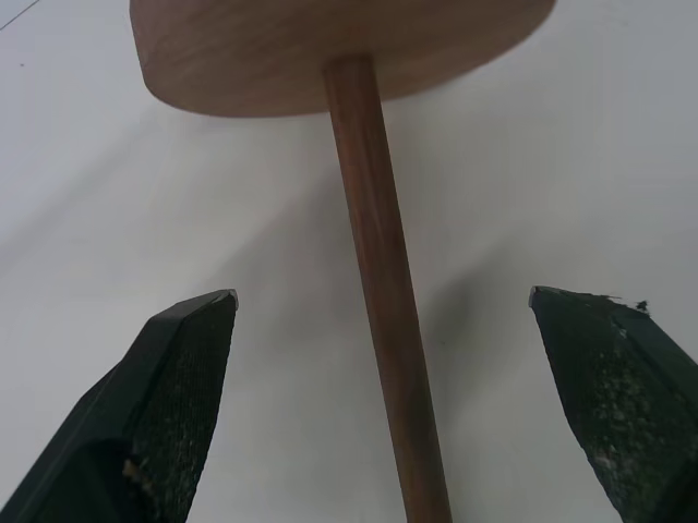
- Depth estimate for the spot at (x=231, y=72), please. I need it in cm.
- The depth is 9.9 cm.
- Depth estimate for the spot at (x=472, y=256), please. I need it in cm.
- The depth is 14.5 cm.
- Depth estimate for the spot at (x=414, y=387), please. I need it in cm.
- The depth is 10.8 cm.
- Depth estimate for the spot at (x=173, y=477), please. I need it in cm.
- The depth is 6.7 cm.
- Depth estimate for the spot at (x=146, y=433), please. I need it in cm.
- The depth is 5.9 cm.
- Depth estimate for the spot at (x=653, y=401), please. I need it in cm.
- The depth is 6.2 cm.
